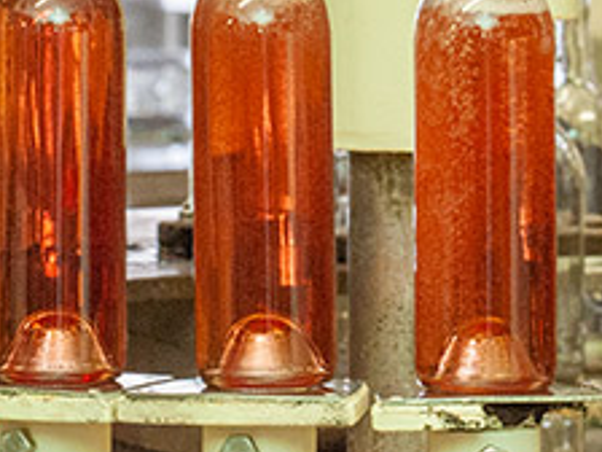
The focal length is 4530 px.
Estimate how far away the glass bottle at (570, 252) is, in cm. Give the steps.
Edges: (567, 128), (565, 381)
True span ≈ 17.6 cm
Span in the image = √((567 - 565)² + (381 - 128)²) = 253 px
Depth = focal length × true span / span in the image = 4530 × 17.6 / 253 = 315.1 cm
